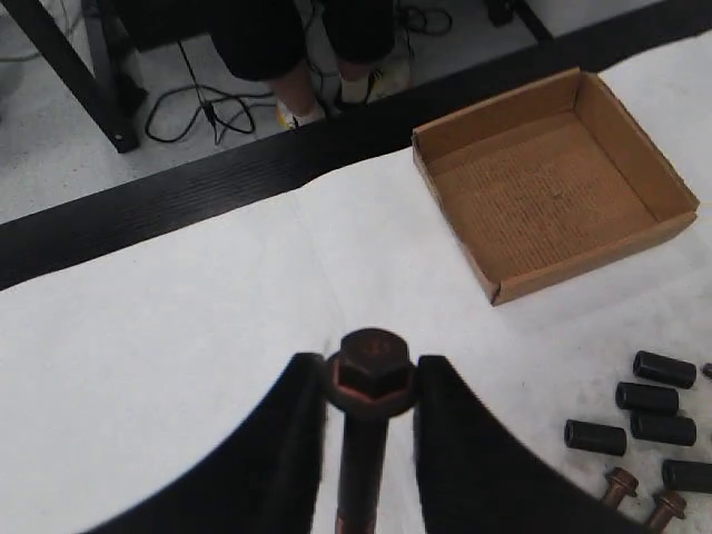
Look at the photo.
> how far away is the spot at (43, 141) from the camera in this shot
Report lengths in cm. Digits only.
147.4
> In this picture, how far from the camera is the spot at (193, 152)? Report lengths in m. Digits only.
1.407
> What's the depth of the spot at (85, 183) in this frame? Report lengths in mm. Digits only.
1393
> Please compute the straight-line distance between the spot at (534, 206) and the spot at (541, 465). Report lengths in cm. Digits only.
39.3
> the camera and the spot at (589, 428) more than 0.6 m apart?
no
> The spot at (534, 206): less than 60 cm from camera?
yes
